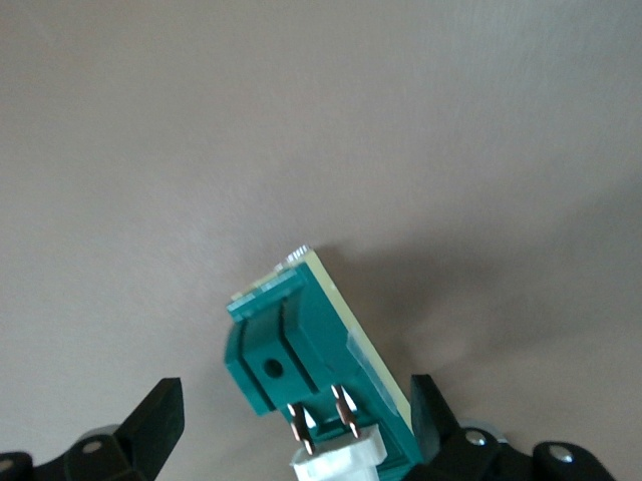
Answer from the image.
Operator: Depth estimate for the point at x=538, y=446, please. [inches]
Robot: I'd say 3.9 inches.
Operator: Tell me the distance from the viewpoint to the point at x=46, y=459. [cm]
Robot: It's 27.6 centimeters away.
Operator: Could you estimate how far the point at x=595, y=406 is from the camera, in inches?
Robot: Close to 6.5 inches.
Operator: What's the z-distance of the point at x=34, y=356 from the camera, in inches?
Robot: Estimated at 10.2 inches.
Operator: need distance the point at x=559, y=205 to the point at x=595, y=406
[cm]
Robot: My estimate is 8.9 centimeters.
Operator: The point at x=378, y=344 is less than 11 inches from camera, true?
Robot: yes
